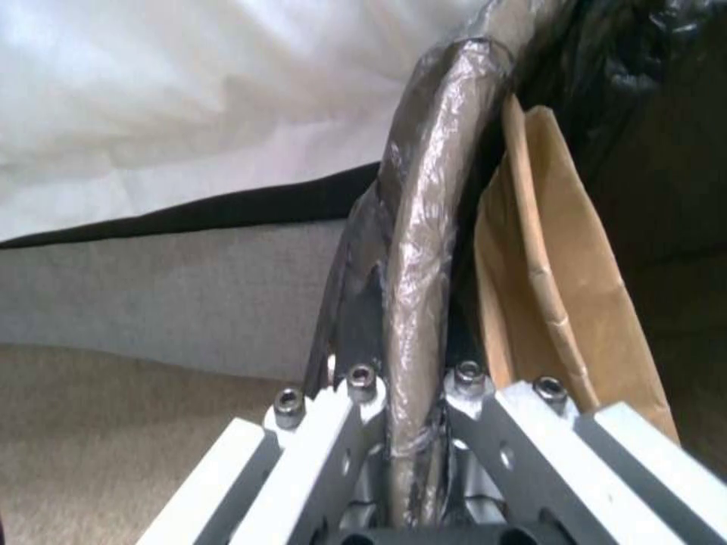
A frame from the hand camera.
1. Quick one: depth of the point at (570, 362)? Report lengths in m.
approximately 0.120m
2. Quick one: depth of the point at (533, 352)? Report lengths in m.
approximately 0.133m
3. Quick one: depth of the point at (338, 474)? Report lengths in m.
approximately 0.085m
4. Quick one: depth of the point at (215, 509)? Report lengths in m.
approximately 0.071m
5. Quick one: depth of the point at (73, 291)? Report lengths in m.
approximately 0.350m
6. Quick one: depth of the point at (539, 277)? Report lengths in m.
approximately 0.114m
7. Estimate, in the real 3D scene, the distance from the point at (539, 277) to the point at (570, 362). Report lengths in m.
approximately 0.025m
